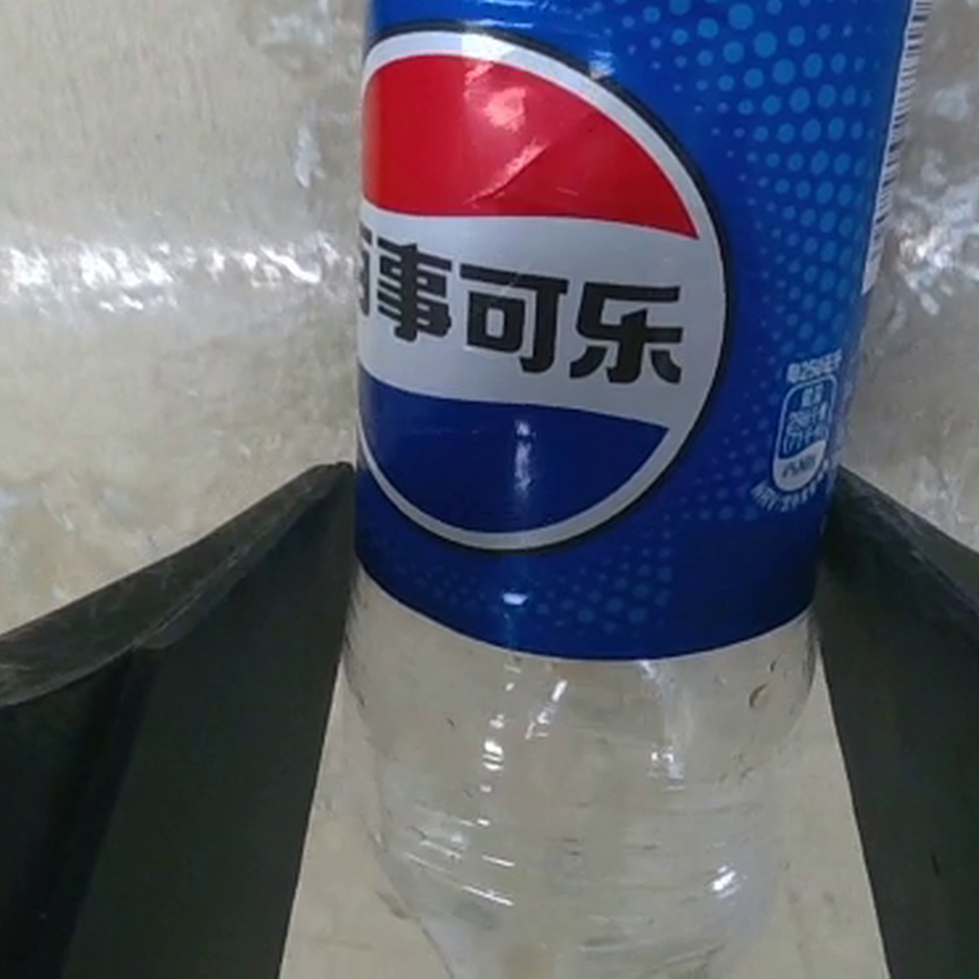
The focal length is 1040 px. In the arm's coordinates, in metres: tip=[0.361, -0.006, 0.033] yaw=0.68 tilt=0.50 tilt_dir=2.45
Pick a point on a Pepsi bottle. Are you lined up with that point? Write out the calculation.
Pepsi bottle: at (634, 93)
Spot straight below the gripper: (578, 486)
Gap right in the picture ≈ 0.009 m
Gap up in the picture ≈ 0.059 m
Picture right, in the arm's axes = (cos(yaw), sin(yaw)) = (cos(0.68), sin(0.68)) = (0.778, 0.629)
Picture up, in the arm's axes = (-sin(yaw), cos(yaw)) = (-0.629, 0.778)
Move = gap right × picture right + gap up × picture up = 0.009 × (0.778, 0.629) + 0.059 × (-0.629, 0.778) = (-0.030, 0.052) m
Goal = tip + move = (0.361, -0.006) + (-0.030, 0.052) = (0.331, 0.046) m
Length of the move = √((-0.030)² + 0.052²) = 0.060 m
Lined up (within 0.02 m)? 0.060 ≥ 0.02, so no
